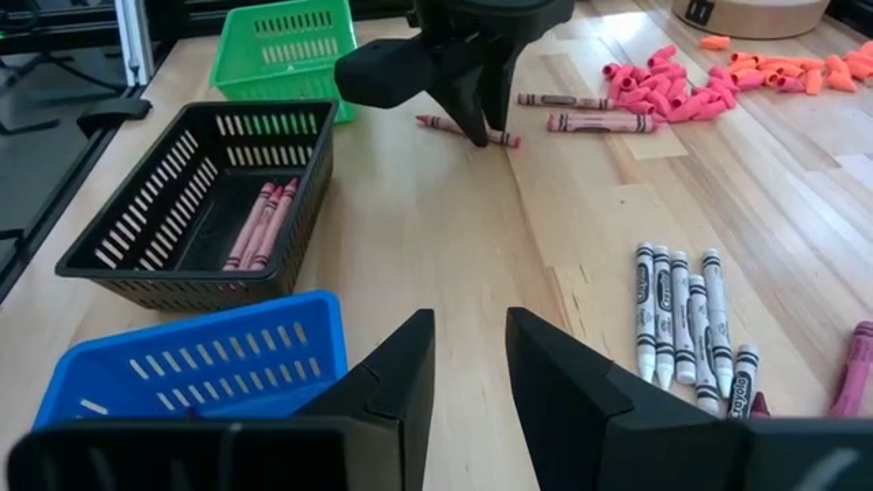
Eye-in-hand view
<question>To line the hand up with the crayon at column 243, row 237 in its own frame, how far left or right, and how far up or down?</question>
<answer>13.2 cm left, 3.7 cm down</answer>
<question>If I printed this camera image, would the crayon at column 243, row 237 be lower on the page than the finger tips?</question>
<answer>no</answer>
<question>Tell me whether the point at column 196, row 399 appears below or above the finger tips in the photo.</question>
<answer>below</answer>
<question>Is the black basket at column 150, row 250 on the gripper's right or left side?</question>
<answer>left</answer>
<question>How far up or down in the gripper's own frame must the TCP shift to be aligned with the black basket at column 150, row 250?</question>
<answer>3.8 cm down</answer>
